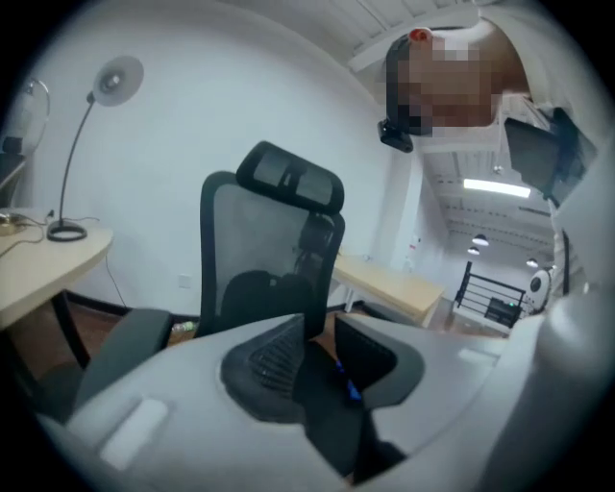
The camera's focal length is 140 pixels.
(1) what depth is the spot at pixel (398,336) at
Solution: 6.3 cm.
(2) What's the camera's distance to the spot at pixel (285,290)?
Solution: 42.4 cm.
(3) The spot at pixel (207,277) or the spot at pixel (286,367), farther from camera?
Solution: The spot at pixel (207,277).
